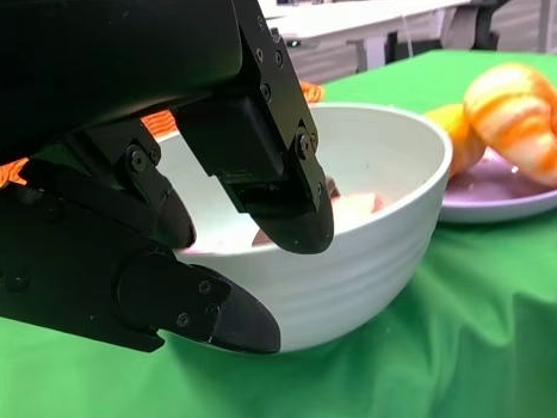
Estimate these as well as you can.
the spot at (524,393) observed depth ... 25.6 cm
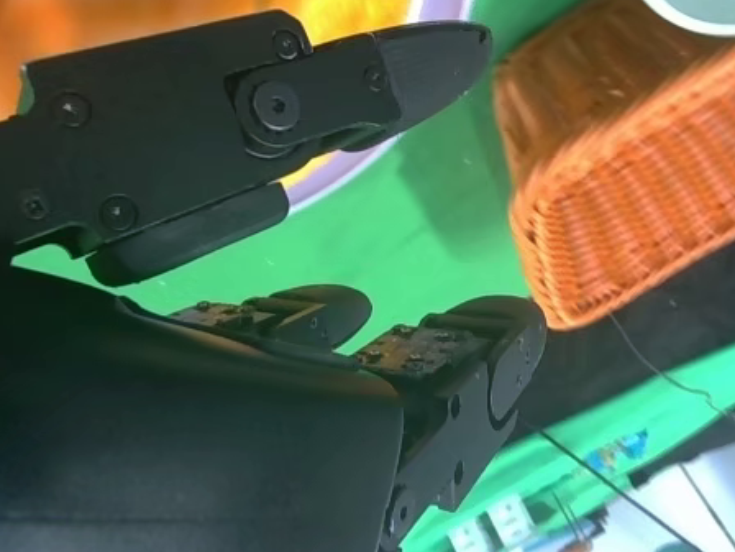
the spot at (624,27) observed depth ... 26.4 cm
